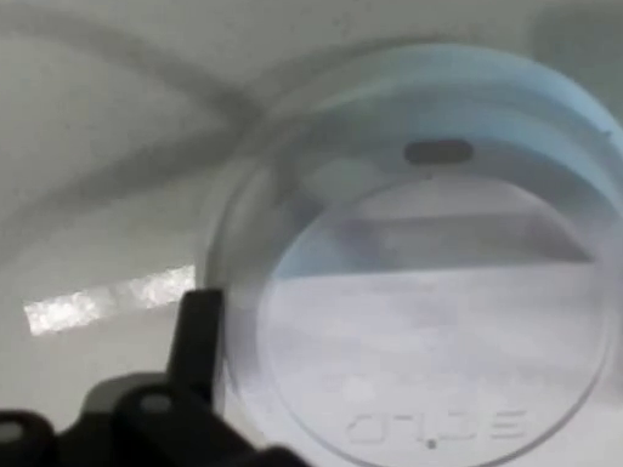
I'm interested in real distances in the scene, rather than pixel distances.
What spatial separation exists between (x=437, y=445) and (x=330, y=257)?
0.043 meters

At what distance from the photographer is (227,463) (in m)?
0.101

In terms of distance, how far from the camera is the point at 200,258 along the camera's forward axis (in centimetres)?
17.4

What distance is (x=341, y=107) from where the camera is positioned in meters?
0.147

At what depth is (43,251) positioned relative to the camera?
0.571ft

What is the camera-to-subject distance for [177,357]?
13.4cm

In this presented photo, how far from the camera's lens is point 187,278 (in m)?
0.176

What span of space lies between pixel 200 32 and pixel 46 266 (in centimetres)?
5.7

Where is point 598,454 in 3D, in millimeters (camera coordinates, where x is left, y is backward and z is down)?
(-60, -190, 46)

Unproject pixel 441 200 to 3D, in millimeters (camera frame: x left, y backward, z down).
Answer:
(-20, -141, -5)

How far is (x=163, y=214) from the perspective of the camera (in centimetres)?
17.0

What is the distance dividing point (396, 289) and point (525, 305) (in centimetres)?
2.2

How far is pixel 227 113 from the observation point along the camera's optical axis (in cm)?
16.2

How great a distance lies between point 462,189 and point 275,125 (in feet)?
0.124

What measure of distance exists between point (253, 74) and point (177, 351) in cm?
5.3

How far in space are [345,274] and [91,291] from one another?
58 mm

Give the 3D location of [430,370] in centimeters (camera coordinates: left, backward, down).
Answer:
(-2.0, -15.6, 2.4)

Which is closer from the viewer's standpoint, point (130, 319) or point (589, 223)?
point (589, 223)

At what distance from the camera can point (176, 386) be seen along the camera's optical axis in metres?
0.125

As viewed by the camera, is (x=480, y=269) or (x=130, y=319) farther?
(x=130, y=319)

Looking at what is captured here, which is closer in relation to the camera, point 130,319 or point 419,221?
point 419,221
